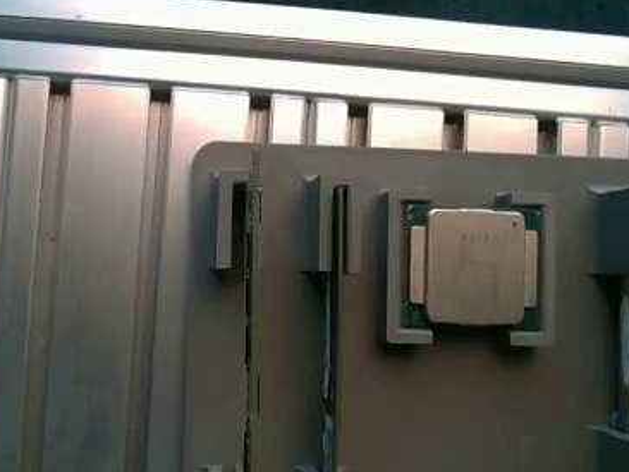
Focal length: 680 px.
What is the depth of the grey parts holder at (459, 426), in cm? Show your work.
Real size ≈ 17.0 cm
Opposite edges: (185, 354), (616, 372)
Apparent size = √((616 - 185)² + (372 - 354)²) = 431 px
Distance from the camera = focal length × real size / apparent size = 680 × 17.0 / 431 = 26.8 cm
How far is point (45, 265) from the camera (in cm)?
26.5
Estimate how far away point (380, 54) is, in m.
0.278
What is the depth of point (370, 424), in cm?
25.7
